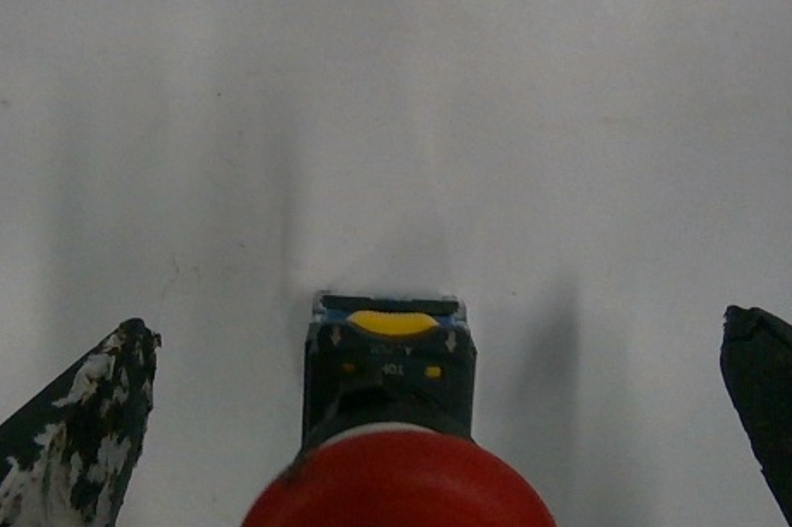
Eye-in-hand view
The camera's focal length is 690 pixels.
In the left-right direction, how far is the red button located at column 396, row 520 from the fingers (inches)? 0.3 in to the left.
